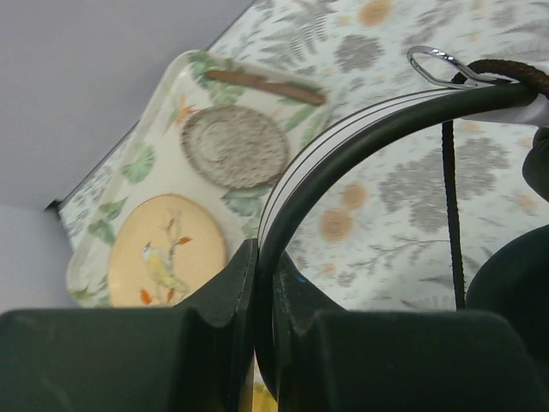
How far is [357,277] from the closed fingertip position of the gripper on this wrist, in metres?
0.26

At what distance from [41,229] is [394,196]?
61.4 cm

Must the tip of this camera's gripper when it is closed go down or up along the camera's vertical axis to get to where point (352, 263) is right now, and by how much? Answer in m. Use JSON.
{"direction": "down", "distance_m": 0.043}

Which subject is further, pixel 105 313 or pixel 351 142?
pixel 351 142

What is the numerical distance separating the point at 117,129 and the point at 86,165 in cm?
9.5

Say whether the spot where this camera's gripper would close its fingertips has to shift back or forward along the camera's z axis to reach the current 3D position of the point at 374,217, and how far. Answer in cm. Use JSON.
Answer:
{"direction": "forward", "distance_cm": 23.4}

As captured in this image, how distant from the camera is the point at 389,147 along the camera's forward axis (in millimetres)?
394

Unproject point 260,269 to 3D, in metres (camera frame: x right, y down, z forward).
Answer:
(-0.002, 0.020, 0.112)

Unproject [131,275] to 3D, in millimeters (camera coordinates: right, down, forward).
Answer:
(-199, 97, 491)

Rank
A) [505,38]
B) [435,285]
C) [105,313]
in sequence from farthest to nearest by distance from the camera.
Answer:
[505,38], [435,285], [105,313]

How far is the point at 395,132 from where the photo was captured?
0.331 ft

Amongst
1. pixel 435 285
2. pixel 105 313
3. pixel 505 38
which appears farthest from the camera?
pixel 505 38

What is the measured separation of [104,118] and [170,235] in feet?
0.86

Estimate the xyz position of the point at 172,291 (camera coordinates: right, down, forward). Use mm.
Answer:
(-130, 112, 459)

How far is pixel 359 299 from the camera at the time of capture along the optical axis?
371 mm

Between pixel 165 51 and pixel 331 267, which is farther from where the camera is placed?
pixel 165 51

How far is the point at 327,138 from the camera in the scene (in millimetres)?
121

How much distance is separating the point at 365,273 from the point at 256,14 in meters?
0.43

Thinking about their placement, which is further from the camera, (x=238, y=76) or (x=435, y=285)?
(x=238, y=76)

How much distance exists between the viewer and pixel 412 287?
13.84 inches

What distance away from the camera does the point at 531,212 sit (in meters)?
0.32

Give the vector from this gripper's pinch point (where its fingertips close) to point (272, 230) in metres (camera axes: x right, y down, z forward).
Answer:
(0.003, -0.011, -0.038)

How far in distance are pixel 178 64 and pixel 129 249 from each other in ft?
1.03

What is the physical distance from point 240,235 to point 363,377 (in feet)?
1.37

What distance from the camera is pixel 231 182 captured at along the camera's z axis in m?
0.46

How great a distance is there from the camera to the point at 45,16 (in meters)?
0.43

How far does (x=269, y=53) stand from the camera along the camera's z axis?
1.641 ft
